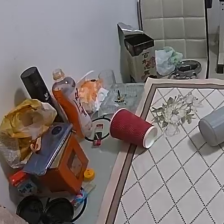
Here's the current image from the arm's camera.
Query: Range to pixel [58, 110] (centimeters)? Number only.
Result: 74.4
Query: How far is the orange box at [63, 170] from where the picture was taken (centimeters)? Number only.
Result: 59.1
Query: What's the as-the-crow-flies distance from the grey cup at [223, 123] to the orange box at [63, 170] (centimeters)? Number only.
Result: 39.7
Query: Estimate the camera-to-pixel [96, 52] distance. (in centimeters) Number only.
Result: 110.0
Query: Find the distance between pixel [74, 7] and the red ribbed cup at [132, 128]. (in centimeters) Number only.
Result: 53.3
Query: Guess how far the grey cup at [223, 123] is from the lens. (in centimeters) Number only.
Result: 57.6
